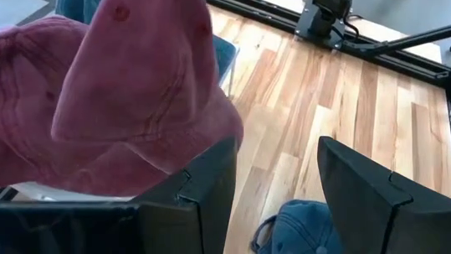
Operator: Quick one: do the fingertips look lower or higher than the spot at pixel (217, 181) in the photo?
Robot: higher
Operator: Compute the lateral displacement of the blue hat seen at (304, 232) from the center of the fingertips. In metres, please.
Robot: 0.06 metres right
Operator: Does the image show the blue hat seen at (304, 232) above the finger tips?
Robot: no
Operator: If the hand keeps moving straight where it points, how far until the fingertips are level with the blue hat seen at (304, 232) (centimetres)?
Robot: 21 centimetres
